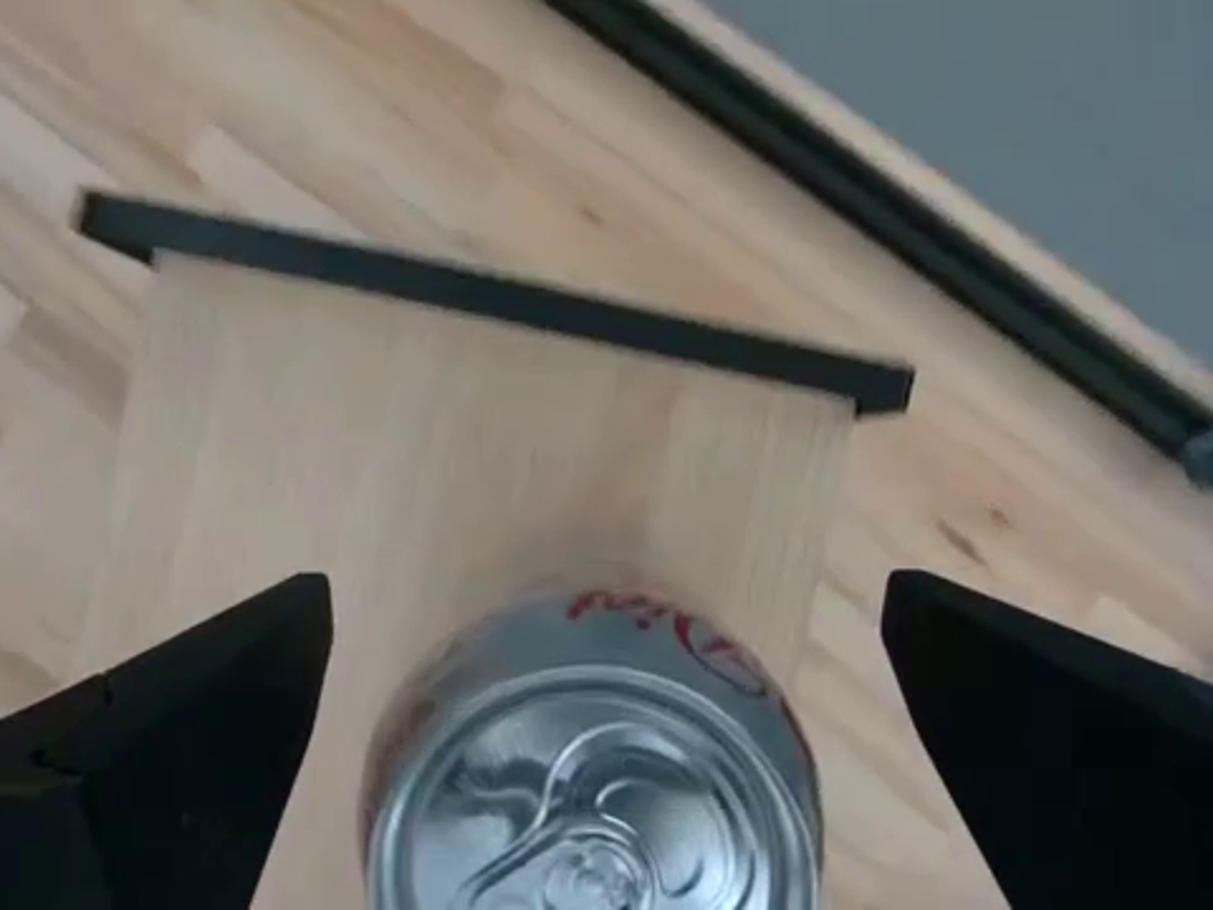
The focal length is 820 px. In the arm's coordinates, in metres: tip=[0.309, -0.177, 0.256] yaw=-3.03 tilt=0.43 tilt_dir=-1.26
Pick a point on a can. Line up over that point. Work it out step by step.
Can: at (592, 762)
Where the gripper would land: (616, 555)
Gap right in the picture ≈ -0.003 m
Gap up in the picture ≈ -0.021 m
Picture right, in the arm's axes = (cos(yaw), sin(yaw)) = (cos(-3.03), sin(-3.03)) = (-0.994, -0.111)
Picture up, in the arm's axes = (-sin(yaw), cos(yaw)) = (0.111, -0.994)
Move = gap right * picture right + gap up * picture up = -0.003 * (-0.994, -0.111) + (-0.021) * (0.111, -0.994) = (0.001, 0.021) m
New position = tip + move = (0.309, -0.177) + (0.001, 0.021) = (0.310, -0.156) m
Length of the move = sqrt(0.001^2 + 0.021^2) = 0.021 m
Lined up already (within 0.02 m)? 0.021 >= 0.02, so no
